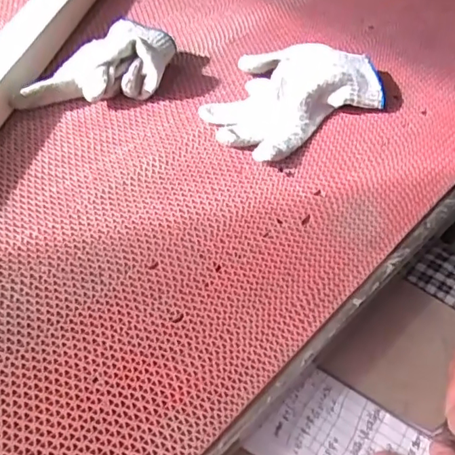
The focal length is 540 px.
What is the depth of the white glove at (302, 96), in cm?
51.5
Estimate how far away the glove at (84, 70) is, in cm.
50.6
